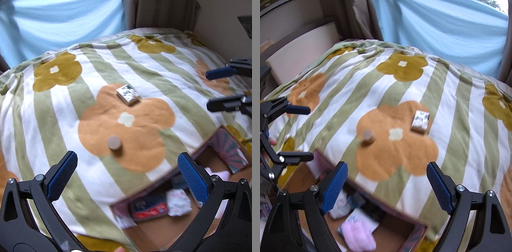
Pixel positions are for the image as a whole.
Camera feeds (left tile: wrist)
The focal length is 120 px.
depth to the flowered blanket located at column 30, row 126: 0.305 m
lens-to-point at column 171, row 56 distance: 0.521 m
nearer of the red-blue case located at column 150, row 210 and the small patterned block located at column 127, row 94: the red-blue case
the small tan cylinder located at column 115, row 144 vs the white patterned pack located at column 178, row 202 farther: the small tan cylinder
